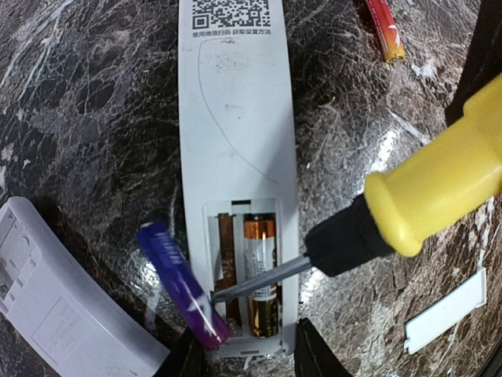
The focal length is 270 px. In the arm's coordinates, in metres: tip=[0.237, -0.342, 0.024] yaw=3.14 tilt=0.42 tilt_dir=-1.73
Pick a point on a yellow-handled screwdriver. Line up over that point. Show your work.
Yellow-handled screwdriver: pixel (410, 202)
Where the gripper would land: (248, 318)
Offset right in the image ≈ 0.024 m
Offset up in the image ≈ 0.051 m
Image right, in the arm's axes = (cos(yaw), sin(yaw)) = (cos(3.14), sin(3.14)) = (-1.000, 0.002)
Image up, in the arm's axes = (-sin(yaw), cos(yaw)) = (-0.002, -1.000)
Move = offset right * image right + offset up * image up = 0.024 * (-1.000, 0.002) + 0.051 * (-0.002, -1.000) = (-0.024, -0.051) m
Goal = tip + move = (0.237, -0.342) + (-0.024, -0.051) = (0.213, -0.393) m
Distance to move = sqrt((-0.024)^2 + (-0.051)^2) = 0.056 m
Lined up to begin with (within 0.02 m)? 0.056 >= 0.02, so no
